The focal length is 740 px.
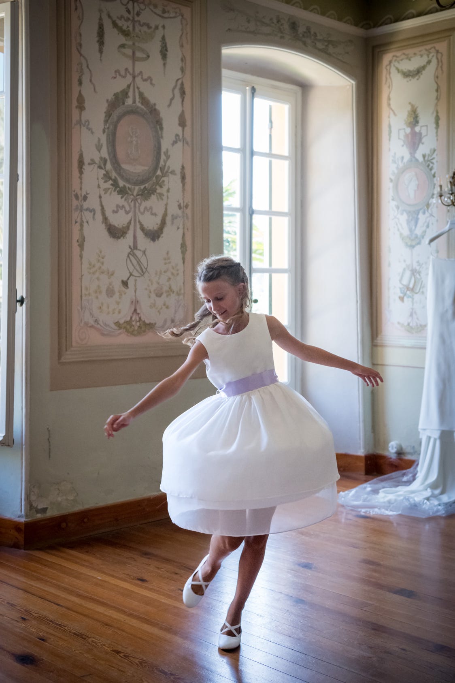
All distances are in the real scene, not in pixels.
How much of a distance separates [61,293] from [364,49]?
9.14ft

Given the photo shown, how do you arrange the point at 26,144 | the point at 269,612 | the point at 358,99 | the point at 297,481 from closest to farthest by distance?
the point at 297,481, the point at 269,612, the point at 26,144, the point at 358,99

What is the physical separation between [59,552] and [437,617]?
5.32ft

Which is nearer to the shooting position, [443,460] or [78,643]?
[78,643]

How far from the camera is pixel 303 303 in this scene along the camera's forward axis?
16.9 ft

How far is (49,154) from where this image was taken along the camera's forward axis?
334cm

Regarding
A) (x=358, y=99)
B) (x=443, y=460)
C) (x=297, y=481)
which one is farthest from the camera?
(x=358, y=99)

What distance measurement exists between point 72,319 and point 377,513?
1.88m

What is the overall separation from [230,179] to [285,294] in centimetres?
90

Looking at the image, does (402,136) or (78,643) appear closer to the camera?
(78,643)

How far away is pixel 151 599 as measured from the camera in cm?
269

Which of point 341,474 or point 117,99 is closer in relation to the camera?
point 117,99

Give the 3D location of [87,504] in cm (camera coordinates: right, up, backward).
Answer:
(-67, -78, -351)

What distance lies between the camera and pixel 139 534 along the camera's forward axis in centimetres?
352

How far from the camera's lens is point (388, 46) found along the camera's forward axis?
4.75m

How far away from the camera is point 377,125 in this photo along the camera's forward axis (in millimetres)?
4832

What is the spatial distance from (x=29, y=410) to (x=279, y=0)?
2804 millimetres

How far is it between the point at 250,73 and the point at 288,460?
3.28 meters

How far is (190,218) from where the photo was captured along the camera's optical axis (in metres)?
3.91

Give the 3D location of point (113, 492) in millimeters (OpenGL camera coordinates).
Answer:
(-559, -742, -3625)

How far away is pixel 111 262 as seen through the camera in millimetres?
3602

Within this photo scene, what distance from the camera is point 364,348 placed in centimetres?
487

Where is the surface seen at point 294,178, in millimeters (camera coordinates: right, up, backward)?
(457, 1120, -5051)
